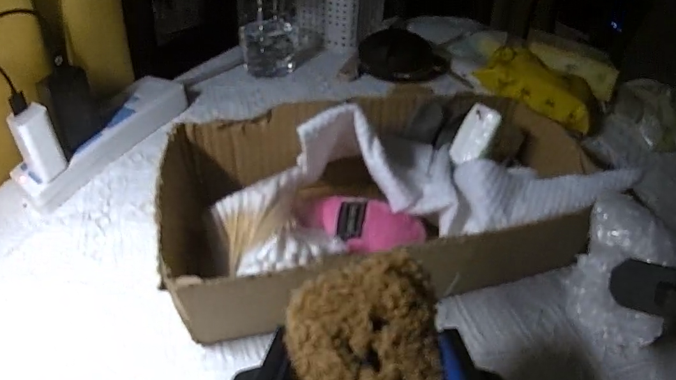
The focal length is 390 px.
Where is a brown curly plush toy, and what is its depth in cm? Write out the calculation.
Location: (362, 340)
Endpoints: (295, 375), (440, 358)
Size in pixels = √((440 − 295)² + (375 − 358)²) = 146 px
Real size ≈ 4.0 cm
Distance from the camera = focal length × real size / size in pixels = 390 × 4.0 / 146 = 10.7 cm
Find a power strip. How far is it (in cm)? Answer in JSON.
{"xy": [149, 101], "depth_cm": 32.0}
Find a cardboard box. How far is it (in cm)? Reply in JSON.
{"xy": [209, 159], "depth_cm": 24.1}
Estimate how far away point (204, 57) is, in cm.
44.4
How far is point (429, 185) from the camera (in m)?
0.229
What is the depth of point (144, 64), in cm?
38.0
